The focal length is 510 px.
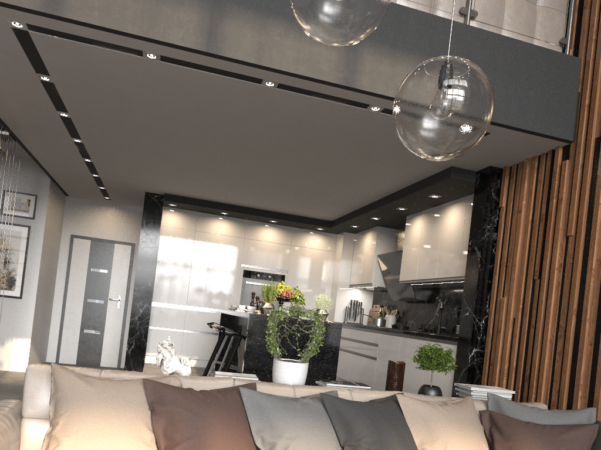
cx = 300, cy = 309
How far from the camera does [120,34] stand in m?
2.90

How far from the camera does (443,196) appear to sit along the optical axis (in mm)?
5193

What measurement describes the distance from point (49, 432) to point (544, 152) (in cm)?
384

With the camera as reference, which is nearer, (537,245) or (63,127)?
(537,245)

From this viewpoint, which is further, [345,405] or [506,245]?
[506,245]

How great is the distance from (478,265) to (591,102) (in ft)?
4.72

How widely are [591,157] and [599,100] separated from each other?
40 cm

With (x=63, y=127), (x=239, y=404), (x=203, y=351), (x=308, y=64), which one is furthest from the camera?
(x=203, y=351)

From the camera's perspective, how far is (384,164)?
469cm

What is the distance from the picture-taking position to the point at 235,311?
559cm

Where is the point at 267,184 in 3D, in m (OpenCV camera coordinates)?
(-0.38, -1.43, 5.94)

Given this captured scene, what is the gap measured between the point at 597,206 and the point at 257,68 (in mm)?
2362

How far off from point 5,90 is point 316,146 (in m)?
2.46

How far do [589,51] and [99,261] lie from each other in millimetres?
7104

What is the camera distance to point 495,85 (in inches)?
138

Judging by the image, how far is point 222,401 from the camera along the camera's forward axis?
7.75 feet

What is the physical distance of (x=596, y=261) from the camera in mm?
3362

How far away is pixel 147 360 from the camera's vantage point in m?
7.50

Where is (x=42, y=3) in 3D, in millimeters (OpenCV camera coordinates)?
(-1382, -1636, 2753)

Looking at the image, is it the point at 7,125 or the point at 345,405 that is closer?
the point at 345,405

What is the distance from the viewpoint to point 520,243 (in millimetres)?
4106

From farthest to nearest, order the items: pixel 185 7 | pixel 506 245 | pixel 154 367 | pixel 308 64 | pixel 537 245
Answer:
pixel 154 367 > pixel 506 245 > pixel 537 245 > pixel 308 64 > pixel 185 7

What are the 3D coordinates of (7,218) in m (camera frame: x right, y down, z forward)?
(-3.90, -1.20, 6.85)
